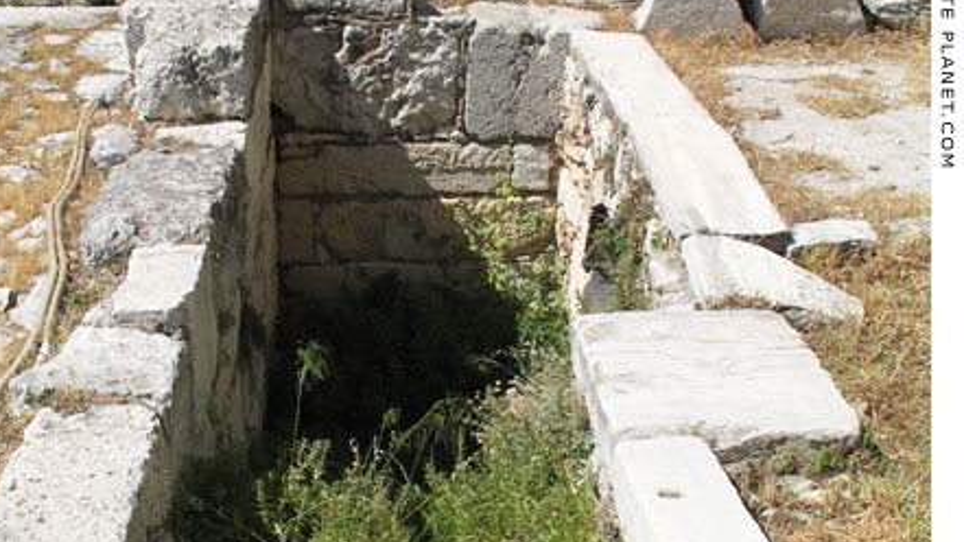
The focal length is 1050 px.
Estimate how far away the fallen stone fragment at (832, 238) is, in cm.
400.0
